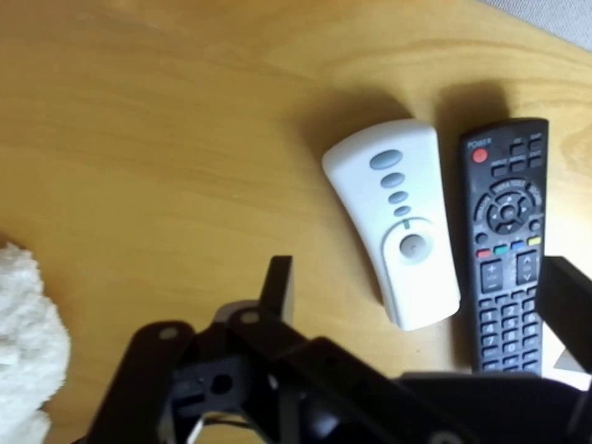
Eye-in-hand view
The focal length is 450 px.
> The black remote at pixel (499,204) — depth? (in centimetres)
Roughly 24.6 centimetres.
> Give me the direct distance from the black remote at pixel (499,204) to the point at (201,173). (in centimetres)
My estimate is 16.5 centimetres.
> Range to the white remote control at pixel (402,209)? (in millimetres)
The camera is 233 millimetres from the white remote control at pixel (402,209).
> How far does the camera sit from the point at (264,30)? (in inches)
Its depth is about 8.7 inches.
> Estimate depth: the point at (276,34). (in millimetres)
Estimated at 223 millimetres.
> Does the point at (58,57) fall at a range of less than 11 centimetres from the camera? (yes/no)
No.
